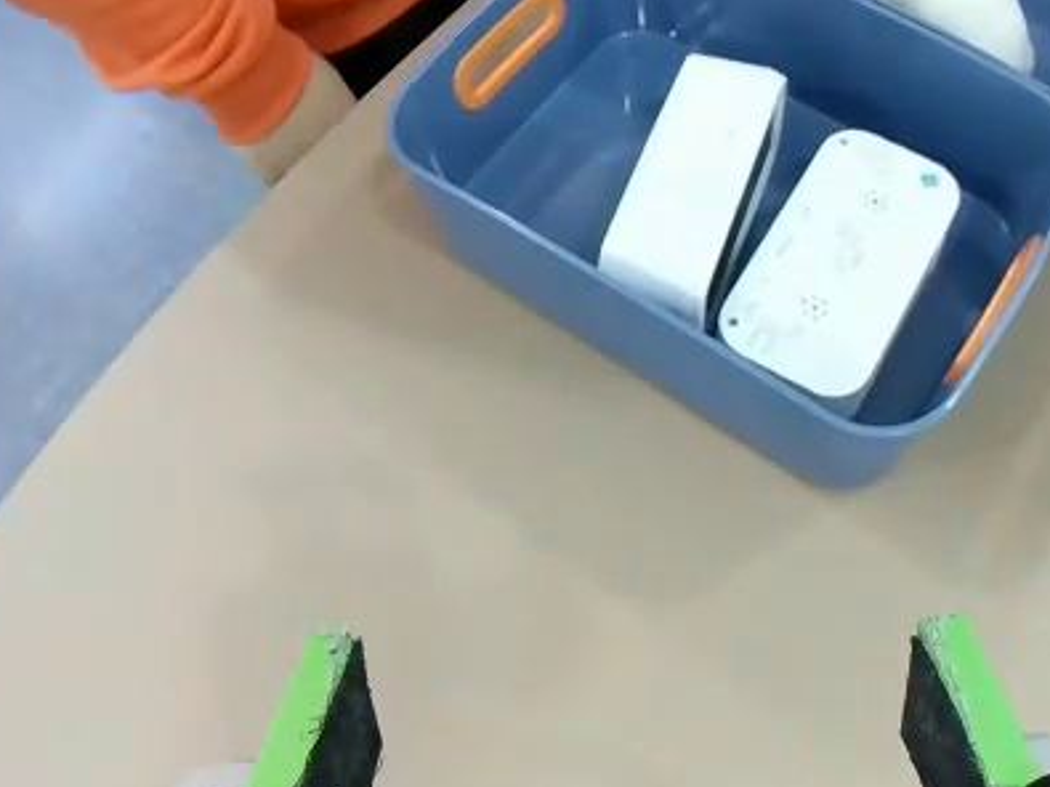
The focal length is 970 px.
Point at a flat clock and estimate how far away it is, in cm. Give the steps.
Position in the image: (843, 264)
Edge pixels: (771, 224), (912, 298)
Size in pixels = sqrt((912 - 771)**2 + (298 - 224)**2) = 159 px
True size ~ 7.0 cm
Distance = focal length * true size / size in pixels = 970 * 7.0 / 159 = 42.7 cm
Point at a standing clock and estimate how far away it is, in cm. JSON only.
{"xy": [695, 190], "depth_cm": 40.5}
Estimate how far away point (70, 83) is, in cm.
171.0
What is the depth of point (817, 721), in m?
0.397
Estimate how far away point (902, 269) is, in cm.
41.1
